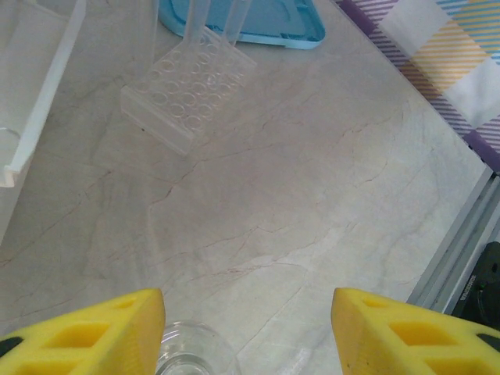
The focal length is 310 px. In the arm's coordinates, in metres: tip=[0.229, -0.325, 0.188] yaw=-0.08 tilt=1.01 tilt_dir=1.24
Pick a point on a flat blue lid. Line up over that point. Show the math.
Flat blue lid: pixel (258, 22)
Going straight down, the gripper lands at: (165, 336)
Offset right in the picture ≈ 0.076 m
Offset up in the picture ≈ 0.391 m
Picture right, in the arm's axes = (cos(yaw), sin(yaw)) = (cos(-0.08), sin(-0.08)) = (0.997, -0.080)
Picture up, in the arm's axes = (-sin(yaw), cos(yaw)) = (0.080, 0.997)
Move = offset right × picture right + offset up × picture up = 0.076 × (0.997, -0.080) + 0.391 × (0.080, 0.997) = (0.107, 0.384) m
New position = tip + move = (0.229, -0.325) + (0.107, 0.384) = (0.336, 0.059) m
Length of the move = √(0.107² + 0.384²) = 0.399 m
Lined up before the move (within 0.02 m)? 0.399 ≥ 0.02, so no
